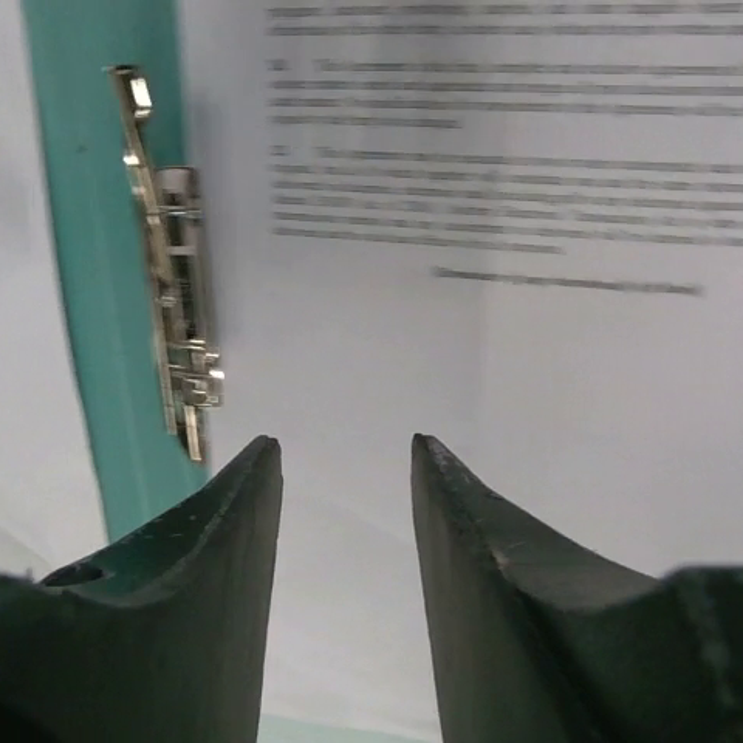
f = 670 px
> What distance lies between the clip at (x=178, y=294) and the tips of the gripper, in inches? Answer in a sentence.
The clip at (x=178, y=294) is 3.5 inches away.
